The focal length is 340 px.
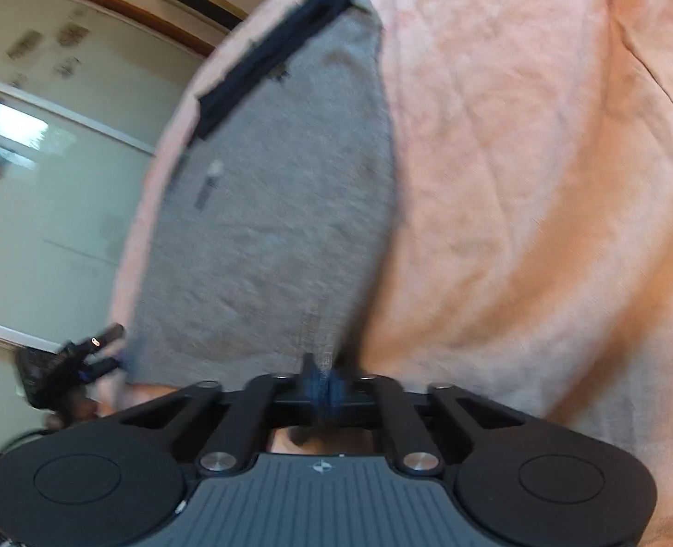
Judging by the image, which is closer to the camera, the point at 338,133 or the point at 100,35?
the point at 338,133

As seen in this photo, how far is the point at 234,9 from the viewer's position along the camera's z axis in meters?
1.082

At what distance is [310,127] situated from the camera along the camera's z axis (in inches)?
9.34

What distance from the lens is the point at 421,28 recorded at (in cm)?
17.9

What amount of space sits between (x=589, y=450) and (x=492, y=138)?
0.400 feet

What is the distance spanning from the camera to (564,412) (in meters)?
0.084

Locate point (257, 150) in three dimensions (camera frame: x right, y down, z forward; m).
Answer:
(-0.071, -0.112, 0.293)

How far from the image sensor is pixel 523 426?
0.063m

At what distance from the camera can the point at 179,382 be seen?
0.257 meters

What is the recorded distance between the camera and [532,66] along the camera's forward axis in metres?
0.115

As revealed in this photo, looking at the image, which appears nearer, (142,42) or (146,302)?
(146,302)

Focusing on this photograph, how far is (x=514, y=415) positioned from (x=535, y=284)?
0.050m

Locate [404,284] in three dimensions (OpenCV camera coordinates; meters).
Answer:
(0.029, 0.005, 0.144)

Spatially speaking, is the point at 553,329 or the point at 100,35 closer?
the point at 553,329

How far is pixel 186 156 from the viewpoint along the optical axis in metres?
0.500

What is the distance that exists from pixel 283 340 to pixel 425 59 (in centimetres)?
18.2

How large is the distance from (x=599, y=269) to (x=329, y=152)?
171mm

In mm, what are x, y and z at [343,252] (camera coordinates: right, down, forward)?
(4, -11, 176)

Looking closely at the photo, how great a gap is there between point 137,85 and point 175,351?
4.519 ft

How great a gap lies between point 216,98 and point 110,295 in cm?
71.4

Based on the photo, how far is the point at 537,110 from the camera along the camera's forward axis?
11.2 cm

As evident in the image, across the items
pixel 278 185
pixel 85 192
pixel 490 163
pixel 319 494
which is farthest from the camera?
pixel 85 192

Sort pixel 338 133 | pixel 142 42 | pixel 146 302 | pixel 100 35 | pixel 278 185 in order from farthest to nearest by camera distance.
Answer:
pixel 142 42, pixel 100 35, pixel 146 302, pixel 278 185, pixel 338 133
